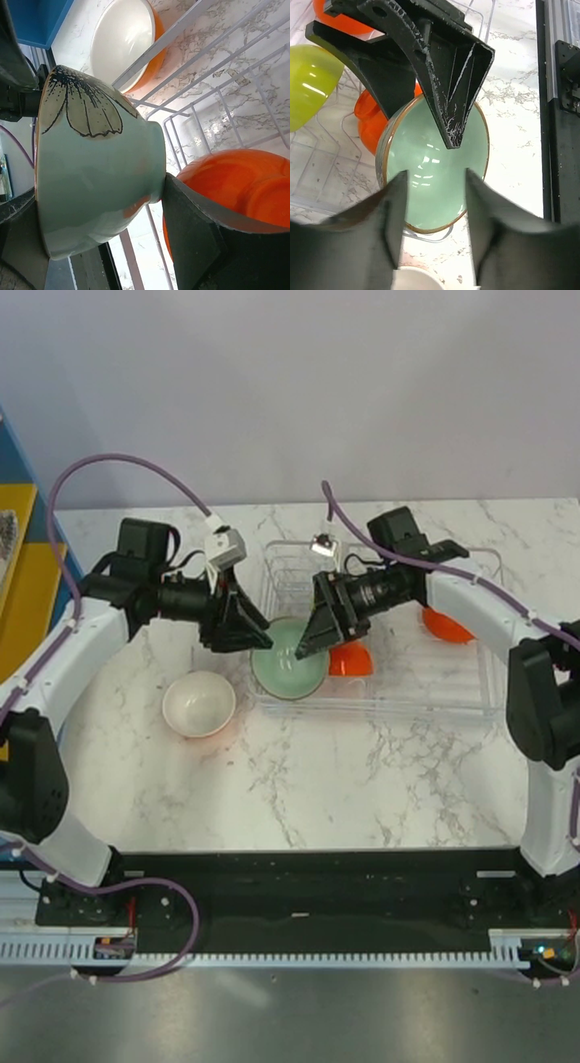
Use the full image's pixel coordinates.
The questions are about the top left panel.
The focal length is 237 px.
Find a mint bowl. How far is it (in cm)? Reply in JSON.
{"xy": [95, 181], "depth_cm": 10.6}
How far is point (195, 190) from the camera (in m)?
0.16
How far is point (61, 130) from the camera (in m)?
0.10
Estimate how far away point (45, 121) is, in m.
0.10
